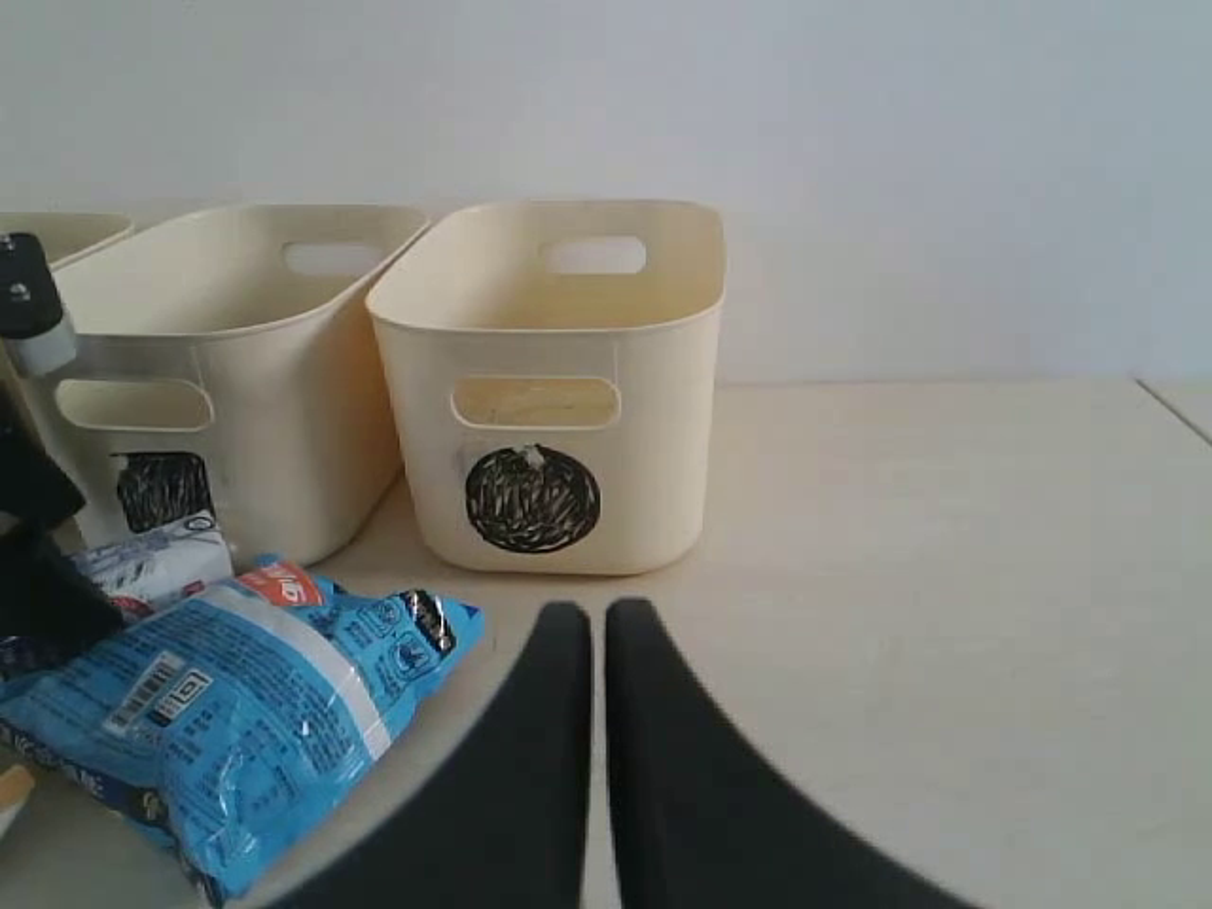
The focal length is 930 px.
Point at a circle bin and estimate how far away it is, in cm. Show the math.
Location: (550, 351)
Edges: (389, 387), (712, 387)
Size in the image = 712 − 389 = 323 px
True size ≈ 15.7 cm
Distance = focal length × true size ÷ size in the image = 930 × 15.7 ÷ 323 = 45.2 cm
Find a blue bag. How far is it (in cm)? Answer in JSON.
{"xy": [224, 720], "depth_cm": 33.0}
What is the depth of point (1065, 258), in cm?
64.0
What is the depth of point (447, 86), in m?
0.603
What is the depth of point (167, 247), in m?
0.603
